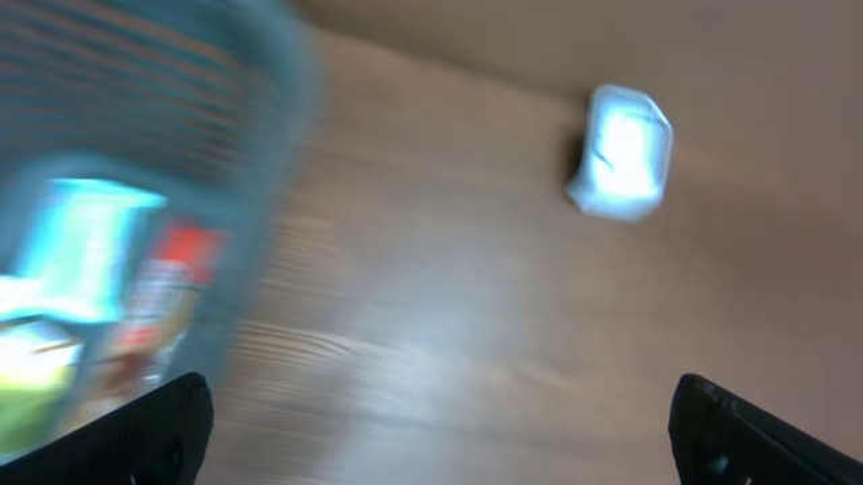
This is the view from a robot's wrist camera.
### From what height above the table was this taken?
47.3 cm

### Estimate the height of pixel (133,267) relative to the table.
5.4 cm

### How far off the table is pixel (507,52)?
4.0 cm

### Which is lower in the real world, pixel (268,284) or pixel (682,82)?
pixel (268,284)

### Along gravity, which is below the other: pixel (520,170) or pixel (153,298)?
pixel (520,170)

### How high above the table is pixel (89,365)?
4.7 cm

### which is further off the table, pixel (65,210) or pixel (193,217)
pixel (65,210)

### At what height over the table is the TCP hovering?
37.5 cm

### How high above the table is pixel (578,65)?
5.8 cm

